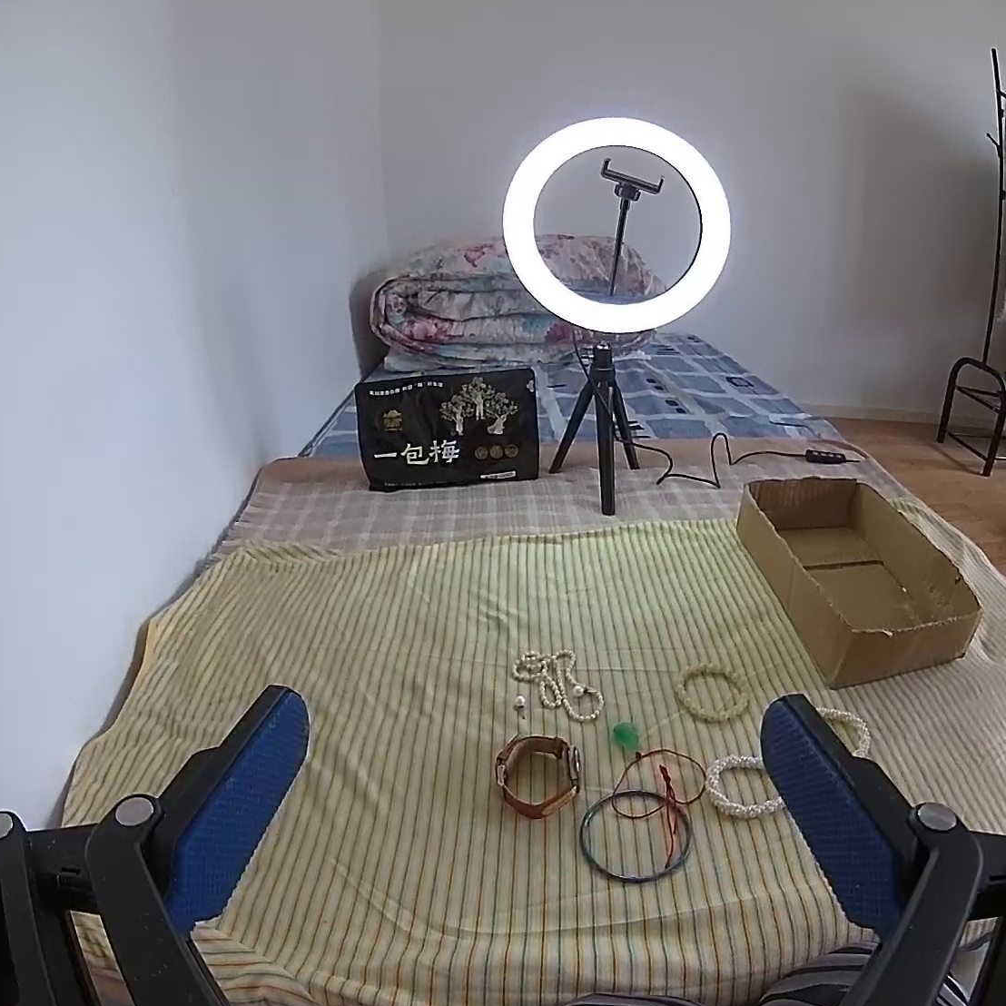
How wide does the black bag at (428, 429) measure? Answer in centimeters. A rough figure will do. 15 centimeters wide.
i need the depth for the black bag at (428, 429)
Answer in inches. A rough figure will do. The depth is 28 inches.
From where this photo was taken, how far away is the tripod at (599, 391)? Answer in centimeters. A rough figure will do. Maybe 66 centimeters.
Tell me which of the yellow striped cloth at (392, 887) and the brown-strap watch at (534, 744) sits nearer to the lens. Looks like the yellow striped cloth.
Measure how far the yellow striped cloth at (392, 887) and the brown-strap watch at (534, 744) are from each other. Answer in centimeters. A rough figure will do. approx 14 centimeters
